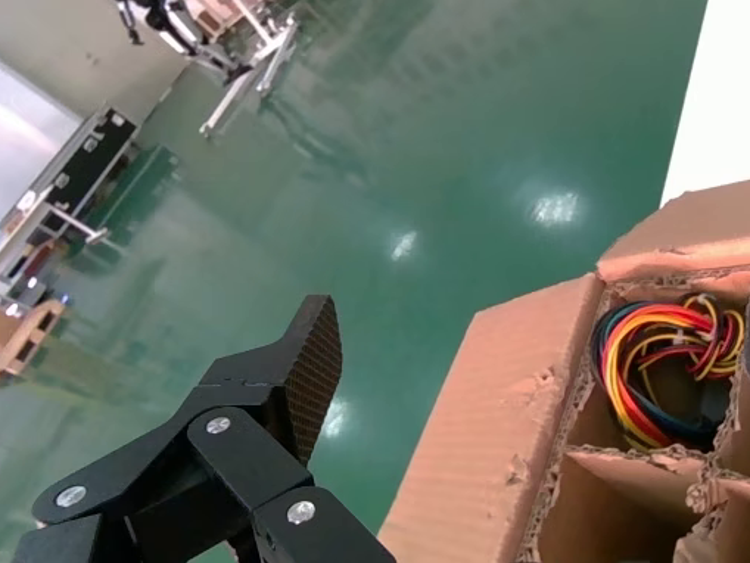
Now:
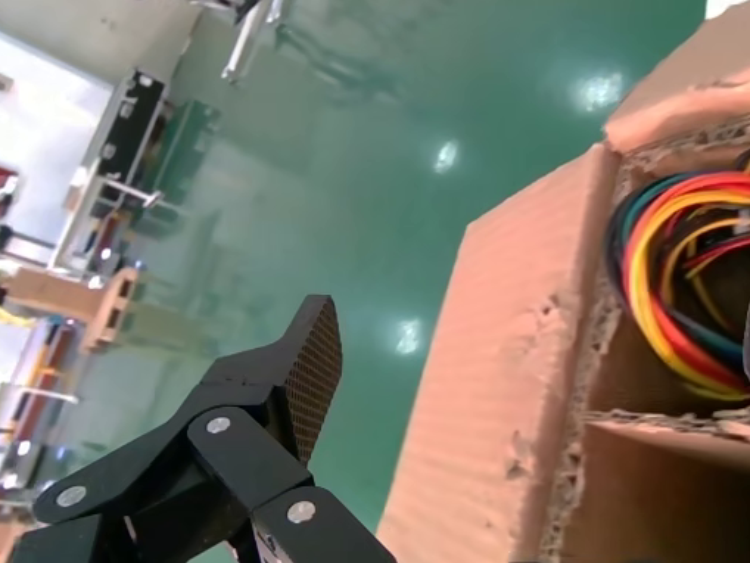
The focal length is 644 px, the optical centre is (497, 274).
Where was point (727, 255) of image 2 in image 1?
[666, 357]
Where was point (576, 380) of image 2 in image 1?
[561, 425]
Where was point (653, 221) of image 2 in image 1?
[624, 329]
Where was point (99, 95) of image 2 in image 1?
[66, 124]
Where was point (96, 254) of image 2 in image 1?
[22, 281]
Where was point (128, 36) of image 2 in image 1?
[109, 74]
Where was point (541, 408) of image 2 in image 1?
[536, 440]
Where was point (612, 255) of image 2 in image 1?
[595, 346]
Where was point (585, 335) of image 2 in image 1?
[569, 396]
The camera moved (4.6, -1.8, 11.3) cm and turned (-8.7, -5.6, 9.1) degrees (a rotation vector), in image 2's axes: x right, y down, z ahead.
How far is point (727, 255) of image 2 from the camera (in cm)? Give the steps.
Same point in image 1: (666, 357)
Lens distortion: small
With the camera's turn undone = (666, 357) rotated by (8.7, 5.6, -9.1) degrees = (738, 227)
Disparity in y = 227 − 255 = -28 px
Pixels from centre = 227 − 274 = -47 px
Depth = (focal length × move down − pixels from centre × move ahead) ÷ disparity = (644 × (-1.8) − (-47) × 11.3) ÷ (-28) = (-1159.2 − (-531.1)) ÷ (-28) = -628.1 ÷ (-28) = 22.4 cm
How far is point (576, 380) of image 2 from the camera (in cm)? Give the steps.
Same point in image 1: (561, 425)
Lens distortion: small
With the camera's turn undone = (561, 425) rotated by (8.7, 5.6, -9.1) degrees = (638, 310)
Disparity in y = 310 − 380 = -70 px
Pixels from centre = 310 − 274 = 36 px
Depth = (focal length × move down − pixels from centre × move ahead) ÷ disparity = (644 × (-1.8) − 36 × 11.3) ÷ (-70) = (-1159.2 − 406.8) ÷ (-70) = -1566 ÷ (-70) = 22.4 cm
